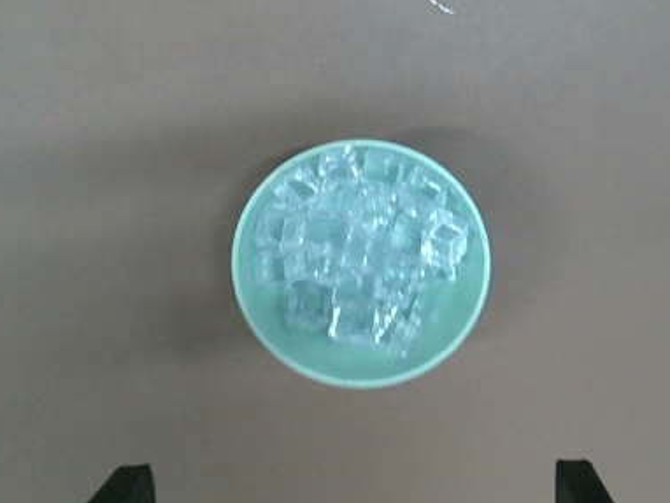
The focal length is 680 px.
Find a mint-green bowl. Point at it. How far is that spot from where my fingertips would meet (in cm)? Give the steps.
Where the fingertips would meet: at (355, 474), depth: about 16.4 cm
Mint-green bowl: at (344, 365), depth: about 37.5 cm
Forward = object depth - fingertip depth = 37.5 - 16.4 = 21.1 cm
Right of the fingertips: about -2.0 cm
Down from the fingertips: about 1.7 cm
Distance = sqrt(forward^2 + right^2 + down^2) = sqrt(21.1^2 + (-2.0)^2 + 1.7^2) = 21.3 cm
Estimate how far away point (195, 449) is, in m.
0.43
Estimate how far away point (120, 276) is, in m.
0.41
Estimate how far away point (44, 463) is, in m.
0.43
